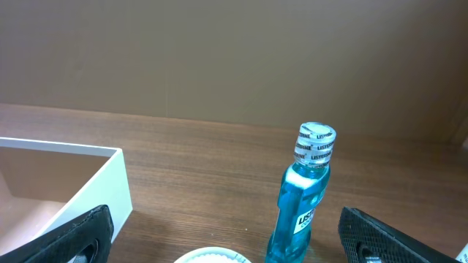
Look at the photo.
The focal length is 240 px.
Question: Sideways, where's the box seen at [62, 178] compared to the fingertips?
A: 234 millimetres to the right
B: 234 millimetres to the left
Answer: B

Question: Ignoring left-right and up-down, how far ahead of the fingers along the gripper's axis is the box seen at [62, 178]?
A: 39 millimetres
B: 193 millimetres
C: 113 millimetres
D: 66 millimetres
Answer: B

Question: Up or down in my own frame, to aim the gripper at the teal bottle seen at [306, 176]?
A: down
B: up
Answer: A

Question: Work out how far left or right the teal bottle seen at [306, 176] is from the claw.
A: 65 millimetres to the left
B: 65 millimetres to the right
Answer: B

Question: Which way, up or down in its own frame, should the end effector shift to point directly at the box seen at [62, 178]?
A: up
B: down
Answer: B

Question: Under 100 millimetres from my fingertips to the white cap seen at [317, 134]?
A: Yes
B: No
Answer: B

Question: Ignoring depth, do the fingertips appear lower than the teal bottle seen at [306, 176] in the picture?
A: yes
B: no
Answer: A

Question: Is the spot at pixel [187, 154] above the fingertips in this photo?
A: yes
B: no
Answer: A

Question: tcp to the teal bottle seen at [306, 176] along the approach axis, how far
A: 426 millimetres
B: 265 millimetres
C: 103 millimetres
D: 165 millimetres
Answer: C

